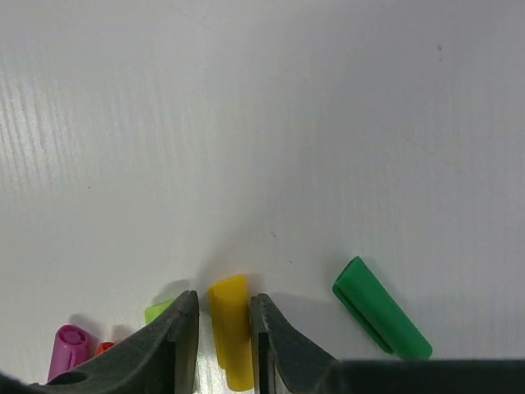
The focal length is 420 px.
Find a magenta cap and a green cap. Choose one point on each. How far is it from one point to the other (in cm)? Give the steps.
Magenta cap: pixel (71, 339), depth ≈ 15.7 cm
Green cap: pixel (358, 290), depth ≈ 13.8 cm
Offset across the image ≈ 10.5 cm
Depth offset = 15.7 - 13.8 = 1.9 cm
Distance = √(offset across the image² + depth offset²) = √(10.5² + 1.9²) = 10.7 cm
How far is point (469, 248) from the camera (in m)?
0.139
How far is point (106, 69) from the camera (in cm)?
14.5
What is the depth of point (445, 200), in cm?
13.8
